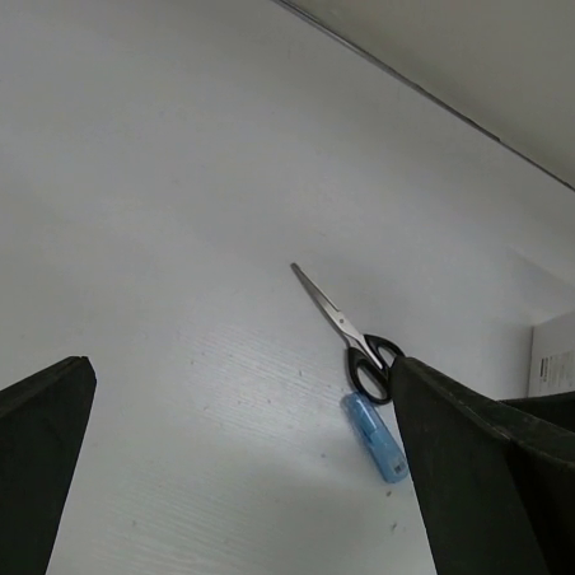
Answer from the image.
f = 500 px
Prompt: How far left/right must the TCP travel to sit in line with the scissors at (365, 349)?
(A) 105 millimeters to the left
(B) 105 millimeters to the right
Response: B

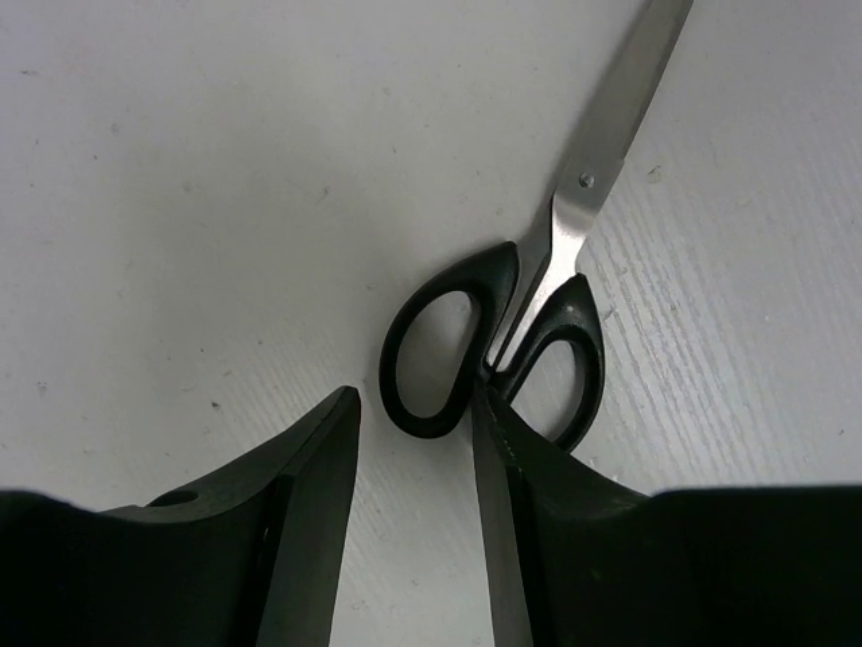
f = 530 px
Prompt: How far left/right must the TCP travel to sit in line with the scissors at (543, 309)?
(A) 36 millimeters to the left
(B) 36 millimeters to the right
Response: B

